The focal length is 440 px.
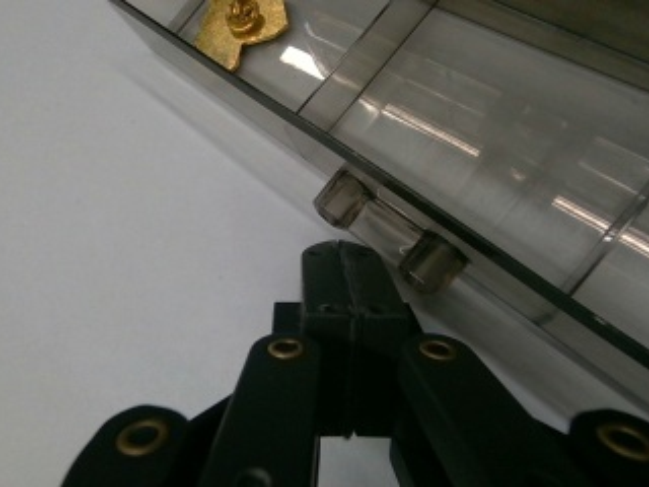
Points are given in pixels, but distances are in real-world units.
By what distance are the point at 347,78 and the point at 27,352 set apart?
0.427 ft

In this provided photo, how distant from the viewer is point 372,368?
73mm

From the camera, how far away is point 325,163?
114 mm

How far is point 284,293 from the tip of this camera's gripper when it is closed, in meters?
0.013

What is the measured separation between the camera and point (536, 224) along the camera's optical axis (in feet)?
0.350

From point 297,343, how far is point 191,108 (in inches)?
4.10

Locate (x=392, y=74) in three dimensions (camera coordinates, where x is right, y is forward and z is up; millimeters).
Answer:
(19, 128, 49)

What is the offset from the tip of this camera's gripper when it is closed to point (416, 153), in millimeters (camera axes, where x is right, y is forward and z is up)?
(24, 7, 31)

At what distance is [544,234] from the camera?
10.5cm

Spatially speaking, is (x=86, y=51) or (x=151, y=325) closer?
(x=151, y=325)

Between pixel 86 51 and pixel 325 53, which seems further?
pixel 86 51

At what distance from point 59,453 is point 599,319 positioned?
13.9 cm

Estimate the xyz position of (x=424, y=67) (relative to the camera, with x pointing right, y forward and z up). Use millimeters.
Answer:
(28, 126, 49)

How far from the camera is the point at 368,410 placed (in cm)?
7.4

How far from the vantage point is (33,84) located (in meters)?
0.168

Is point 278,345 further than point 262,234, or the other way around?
point 262,234

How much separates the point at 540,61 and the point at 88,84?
151mm

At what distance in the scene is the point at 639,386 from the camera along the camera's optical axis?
76mm

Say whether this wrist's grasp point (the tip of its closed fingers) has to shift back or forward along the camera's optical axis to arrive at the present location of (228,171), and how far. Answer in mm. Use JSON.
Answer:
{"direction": "forward", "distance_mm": 19}

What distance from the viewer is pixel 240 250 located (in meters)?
0.124

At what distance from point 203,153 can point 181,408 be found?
76 mm

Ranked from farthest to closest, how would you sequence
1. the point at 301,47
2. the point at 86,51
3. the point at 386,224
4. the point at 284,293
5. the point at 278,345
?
the point at 86,51 > the point at 301,47 > the point at 284,293 > the point at 386,224 > the point at 278,345

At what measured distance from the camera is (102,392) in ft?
0.396

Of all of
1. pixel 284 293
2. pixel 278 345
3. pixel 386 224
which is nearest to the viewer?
pixel 278 345

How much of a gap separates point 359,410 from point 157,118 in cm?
11.8

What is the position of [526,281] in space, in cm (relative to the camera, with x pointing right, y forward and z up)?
(3.4, 7.7, -0.6)

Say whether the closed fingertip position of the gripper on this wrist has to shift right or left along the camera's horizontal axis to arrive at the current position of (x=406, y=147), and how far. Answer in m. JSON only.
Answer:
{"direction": "right", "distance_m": 0.022}
